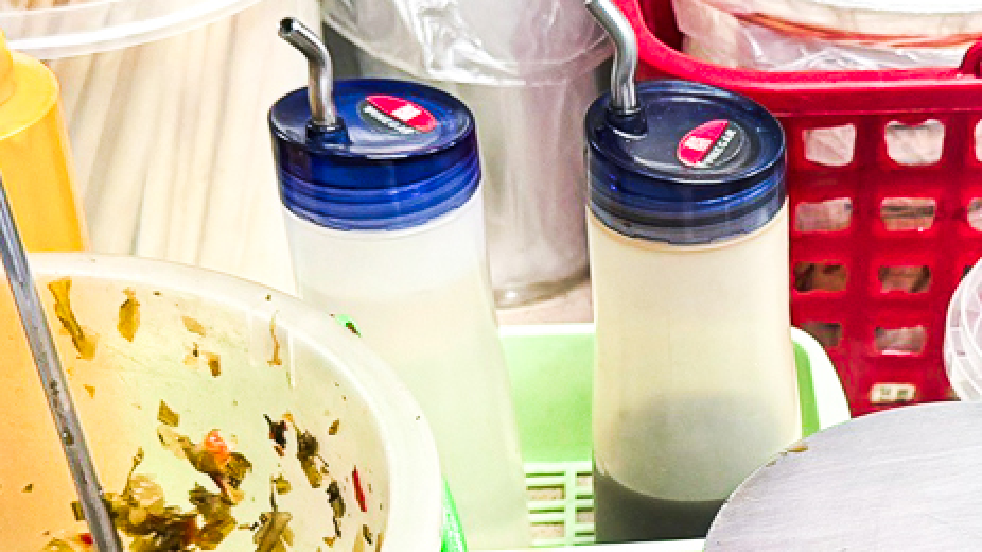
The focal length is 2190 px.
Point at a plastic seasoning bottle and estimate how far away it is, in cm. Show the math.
Position in the image: (681, 300)
Endpoints: (605, 1), (688, 533)
Size in pixels = sqrt((688 - 605)**2 + (533 - 1)**2) = 538 px
Real size ~ 15.9 cm
Distance = focal length * real size / size in pixels = 2190 * 15.9 / 538 = 64.7 cm
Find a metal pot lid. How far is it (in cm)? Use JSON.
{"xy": [963, 550], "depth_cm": 54.0}
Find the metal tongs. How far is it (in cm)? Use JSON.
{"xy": [28, 308], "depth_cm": 48.9}
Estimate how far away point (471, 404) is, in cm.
66.2
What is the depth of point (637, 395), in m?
0.67
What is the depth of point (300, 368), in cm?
53.1
